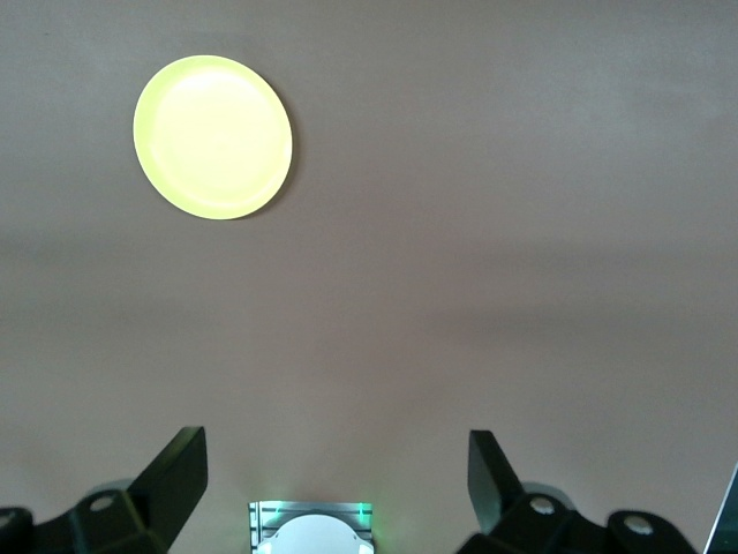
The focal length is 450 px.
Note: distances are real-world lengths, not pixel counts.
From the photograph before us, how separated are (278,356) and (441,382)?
9.31 inches

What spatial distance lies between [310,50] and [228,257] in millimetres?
273

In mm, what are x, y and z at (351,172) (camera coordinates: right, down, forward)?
(-26, -132, 554)

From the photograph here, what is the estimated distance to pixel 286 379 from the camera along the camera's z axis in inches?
25.20

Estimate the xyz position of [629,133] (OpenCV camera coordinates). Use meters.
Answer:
(0.318, -0.180, 0.548)

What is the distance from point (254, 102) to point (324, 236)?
0.589ft

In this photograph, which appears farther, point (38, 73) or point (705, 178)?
point (705, 178)

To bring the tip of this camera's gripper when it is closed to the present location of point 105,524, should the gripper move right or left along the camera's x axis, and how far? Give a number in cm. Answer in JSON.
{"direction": "left", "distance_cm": 4.9}

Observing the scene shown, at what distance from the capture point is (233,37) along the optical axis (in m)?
0.51

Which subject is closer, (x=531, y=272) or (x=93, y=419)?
(x=531, y=272)

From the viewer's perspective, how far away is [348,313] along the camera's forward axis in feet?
2.01

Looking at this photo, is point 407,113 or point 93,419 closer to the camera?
point 407,113

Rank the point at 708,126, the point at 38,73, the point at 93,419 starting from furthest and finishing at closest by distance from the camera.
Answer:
the point at 93,419, the point at 708,126, the point at 38,73

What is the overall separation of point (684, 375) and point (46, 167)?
2.999ft

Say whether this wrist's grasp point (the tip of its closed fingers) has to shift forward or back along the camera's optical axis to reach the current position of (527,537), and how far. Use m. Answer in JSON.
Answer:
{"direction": "back", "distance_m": 0.070}

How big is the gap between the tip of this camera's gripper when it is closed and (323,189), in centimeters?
43.4

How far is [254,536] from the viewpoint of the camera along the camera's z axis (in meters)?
0.73

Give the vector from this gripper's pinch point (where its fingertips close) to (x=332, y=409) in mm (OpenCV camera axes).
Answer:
(-47, 132, 494)

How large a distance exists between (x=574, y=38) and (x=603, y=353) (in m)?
0.42

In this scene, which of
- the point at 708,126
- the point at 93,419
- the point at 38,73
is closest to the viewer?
the point at 38,73

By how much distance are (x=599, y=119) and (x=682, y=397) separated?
1.434ft

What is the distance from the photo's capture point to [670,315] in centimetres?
62.4

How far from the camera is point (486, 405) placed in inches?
26.04

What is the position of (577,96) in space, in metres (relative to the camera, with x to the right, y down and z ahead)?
(0.247, -0.220, 0.533)

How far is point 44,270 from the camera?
22.91 inches

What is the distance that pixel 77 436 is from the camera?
0.66 metres

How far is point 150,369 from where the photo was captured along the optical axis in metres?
0.63
